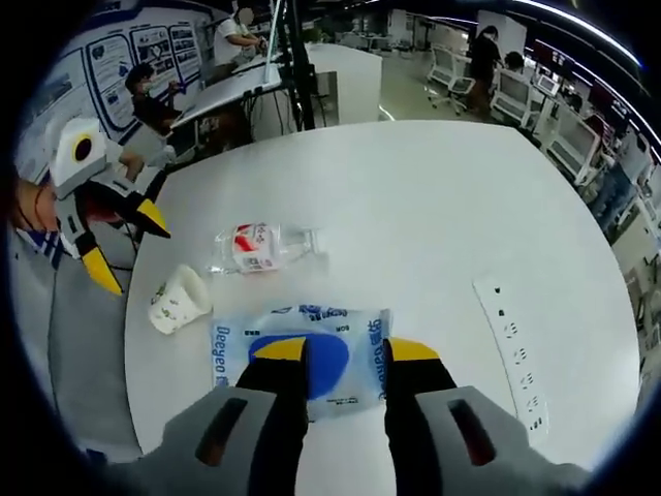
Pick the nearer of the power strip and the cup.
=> The cup
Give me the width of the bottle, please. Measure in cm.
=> Approximately 5.6 cm
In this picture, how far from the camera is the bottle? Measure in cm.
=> Approximately 23.5 cm
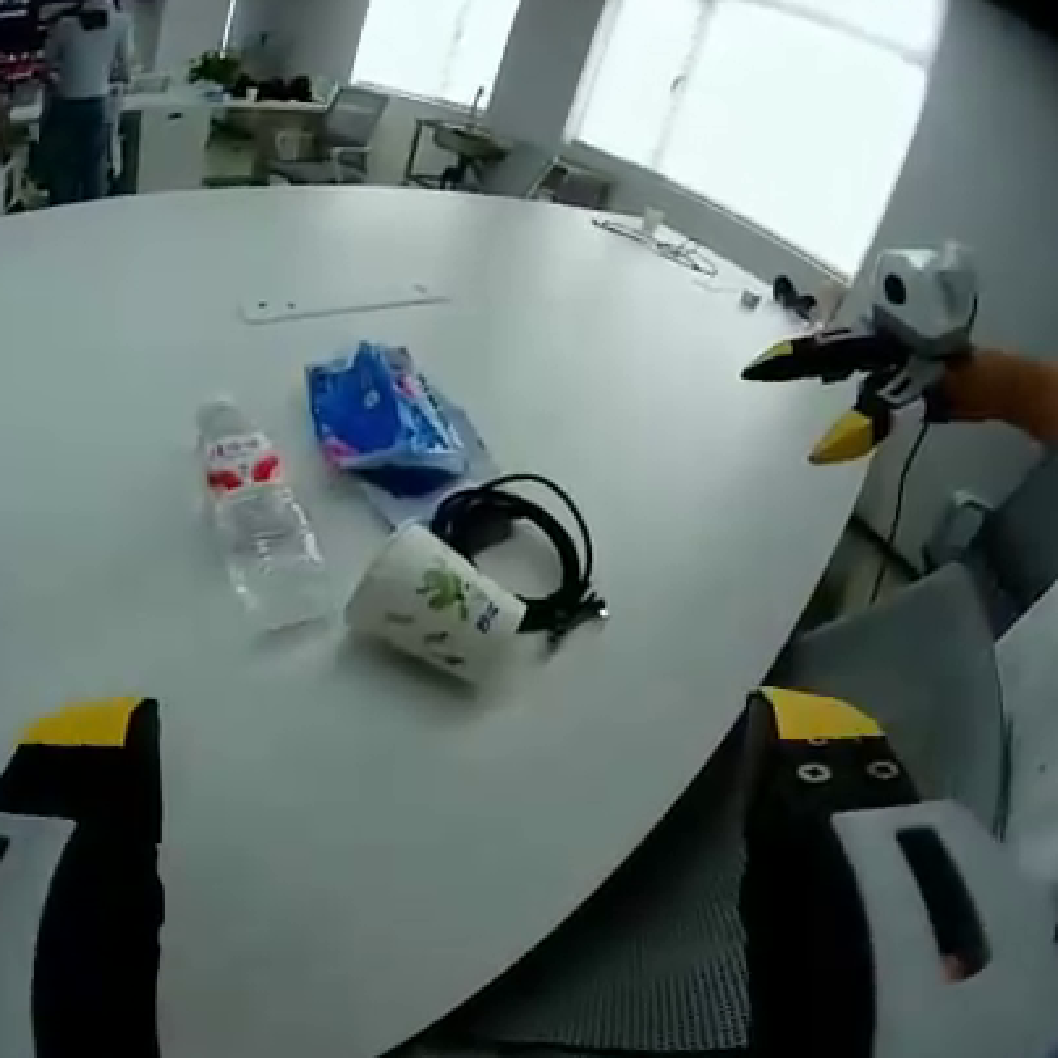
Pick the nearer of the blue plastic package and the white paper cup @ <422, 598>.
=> The white paper cup
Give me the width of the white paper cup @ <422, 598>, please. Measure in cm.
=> Approximately 5.5 cm
